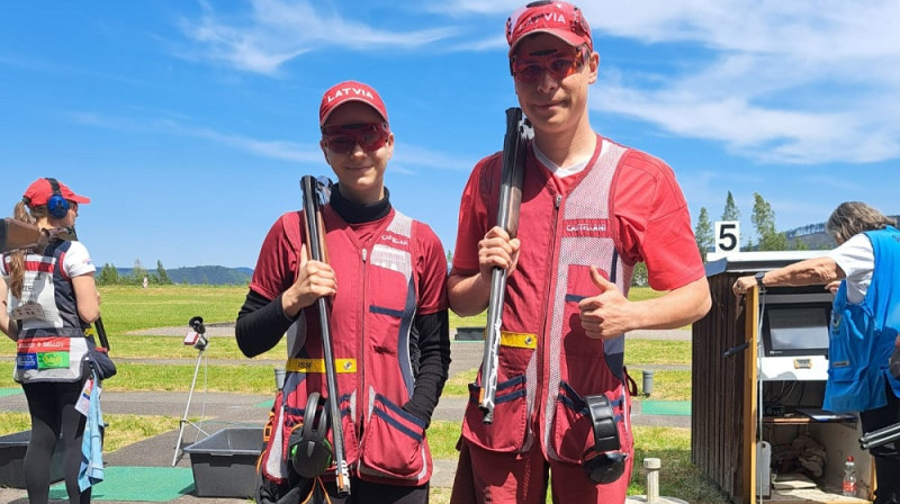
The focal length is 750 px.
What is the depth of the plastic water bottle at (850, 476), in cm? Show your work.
Edges: (849, 455), (849, 496)
Physical size: about 34.6 cm
Size in the image = 496 - 455 = 41 px
Depth = focal length * physical size / size in the image = 750 * 34.6 / 41 = 632.9 cm
